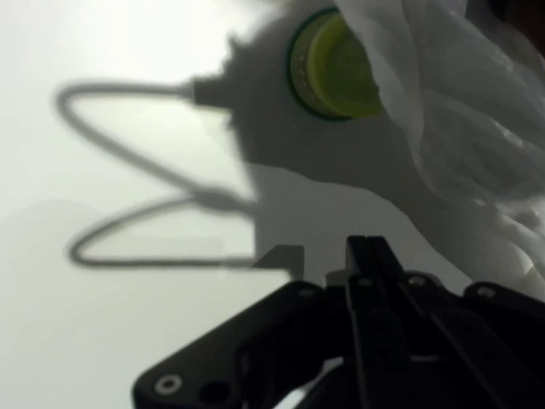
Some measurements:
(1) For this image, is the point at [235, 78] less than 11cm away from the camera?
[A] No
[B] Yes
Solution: A
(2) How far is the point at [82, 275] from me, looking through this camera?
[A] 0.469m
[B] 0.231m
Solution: B
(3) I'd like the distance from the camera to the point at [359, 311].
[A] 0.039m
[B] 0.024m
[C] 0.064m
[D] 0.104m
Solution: D
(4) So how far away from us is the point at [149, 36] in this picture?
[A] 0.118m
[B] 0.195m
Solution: B
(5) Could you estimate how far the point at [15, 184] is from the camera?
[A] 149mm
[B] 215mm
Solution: B
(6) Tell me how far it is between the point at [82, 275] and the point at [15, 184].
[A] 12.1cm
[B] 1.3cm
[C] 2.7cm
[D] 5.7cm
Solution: D
